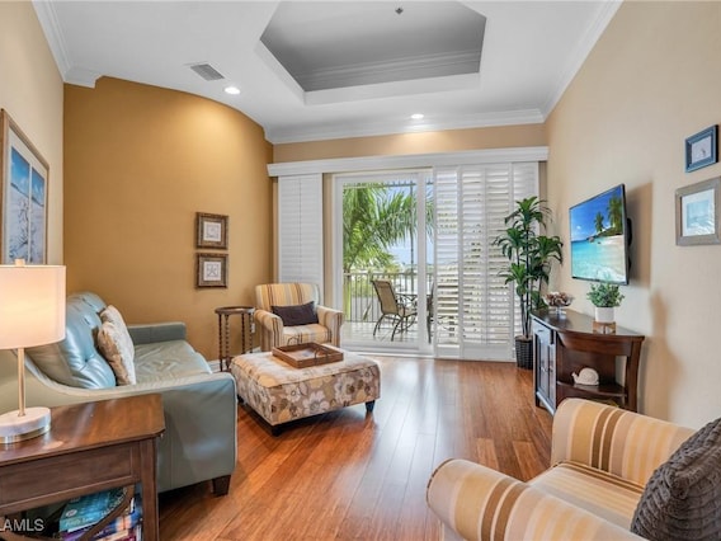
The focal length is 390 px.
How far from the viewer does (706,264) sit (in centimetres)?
172

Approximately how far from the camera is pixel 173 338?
12.0 feet

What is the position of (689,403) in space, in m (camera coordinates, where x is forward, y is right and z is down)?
(1.87, 1.58, 0.64)

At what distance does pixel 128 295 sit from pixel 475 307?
362 cm

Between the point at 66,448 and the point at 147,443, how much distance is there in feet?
0.83

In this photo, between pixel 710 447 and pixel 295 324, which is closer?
pixel 710 447

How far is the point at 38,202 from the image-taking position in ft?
8.59

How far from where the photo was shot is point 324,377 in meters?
2.78

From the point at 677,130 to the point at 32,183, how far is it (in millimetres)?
3664

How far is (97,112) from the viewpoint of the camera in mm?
3485

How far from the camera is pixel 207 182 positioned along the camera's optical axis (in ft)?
13.8

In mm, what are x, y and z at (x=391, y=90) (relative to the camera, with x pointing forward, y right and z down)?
(4045, 323, -1854)

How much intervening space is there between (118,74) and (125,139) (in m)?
0.55

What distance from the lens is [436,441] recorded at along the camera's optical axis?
260 centimetres

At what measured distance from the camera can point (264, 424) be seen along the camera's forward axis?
9.45 feet

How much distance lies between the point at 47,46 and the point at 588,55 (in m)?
4.02

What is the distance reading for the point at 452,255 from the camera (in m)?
4.63

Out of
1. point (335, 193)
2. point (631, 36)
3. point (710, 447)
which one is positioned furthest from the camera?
point (335, 193)

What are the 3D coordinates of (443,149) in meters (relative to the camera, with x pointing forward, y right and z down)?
(4.67, 0.99, -1.45)

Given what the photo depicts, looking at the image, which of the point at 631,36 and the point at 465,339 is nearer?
the point at 631,36

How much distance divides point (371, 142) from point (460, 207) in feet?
4.53

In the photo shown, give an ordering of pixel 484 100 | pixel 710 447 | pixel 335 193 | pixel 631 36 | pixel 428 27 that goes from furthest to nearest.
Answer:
pixel 335 193 > pixel 484 100 > pixel 428 27 > pixel 631 36 > pixel 710 447

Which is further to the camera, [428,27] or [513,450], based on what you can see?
[428,27]
